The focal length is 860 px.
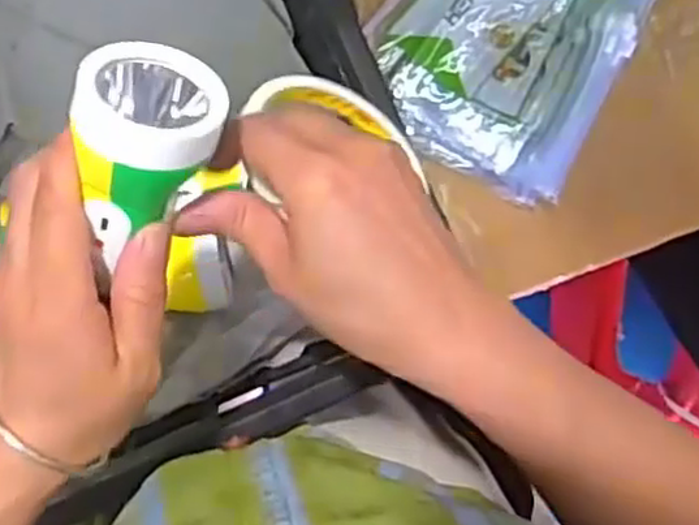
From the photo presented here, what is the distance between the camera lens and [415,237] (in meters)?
0.304

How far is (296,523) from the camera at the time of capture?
30.7 cm

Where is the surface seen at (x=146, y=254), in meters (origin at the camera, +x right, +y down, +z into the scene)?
(-0.074, -0.004, 0.307)

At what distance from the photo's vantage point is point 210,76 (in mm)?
296

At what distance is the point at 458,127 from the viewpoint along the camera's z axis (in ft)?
1.889

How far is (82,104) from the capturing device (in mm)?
280

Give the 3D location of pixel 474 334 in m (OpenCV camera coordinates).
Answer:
(0.042, 0.022, 0.305)

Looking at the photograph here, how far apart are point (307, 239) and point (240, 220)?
3.5 centimetres

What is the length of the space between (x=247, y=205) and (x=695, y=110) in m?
0.417

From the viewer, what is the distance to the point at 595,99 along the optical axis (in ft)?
1.857

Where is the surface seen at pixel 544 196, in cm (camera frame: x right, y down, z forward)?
(12.7, -4.7, 57.9)

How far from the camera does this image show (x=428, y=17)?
57.1 cm

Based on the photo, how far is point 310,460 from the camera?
0.341 m

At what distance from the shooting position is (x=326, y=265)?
0.990 ft
